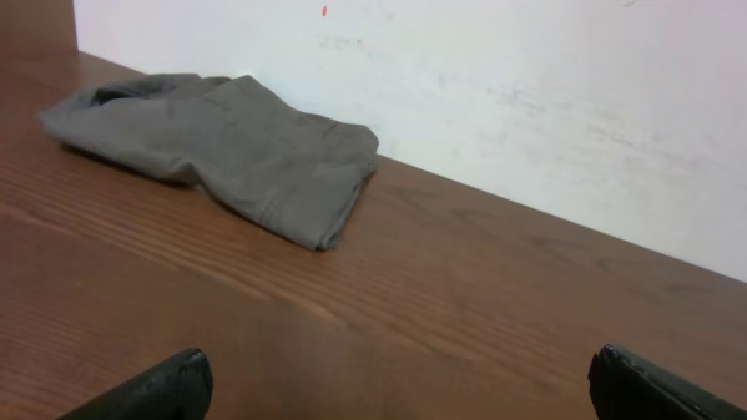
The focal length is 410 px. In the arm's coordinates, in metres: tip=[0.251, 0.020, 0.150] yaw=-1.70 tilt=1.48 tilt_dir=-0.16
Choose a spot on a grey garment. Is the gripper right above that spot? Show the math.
Grey garment: at (206, 131)
Spot straight below the gripper: below the image
Offset right in the image ~ -0.178 m
Offset up in the image ~ 0.351 m
Image right, in the arm's axes = (cos(yaw), sin(yaw)) = (cos(-1.70), sin(-1.70)) = (-0.129, -0.992)
Image up, in the arm's axes = (-sin(yaw), cos(yaw)) = (0.992, -0.129)
Move = offset right * image right + offset up * image up = -0.178 * (-0.129, -0.992) + 0.351 * (0.992, -0.129) = (0.371, 0.131) m
Goal = tip + move = (0.251, 0.020) + (0.371, 0.131) = (0.622, 0.151) m
Distance to move = sqrt(0.371**2 + 0.131**2) = 0.393 m
Lined up (within 0.02 m)? 0.393 >= 0.02, so no
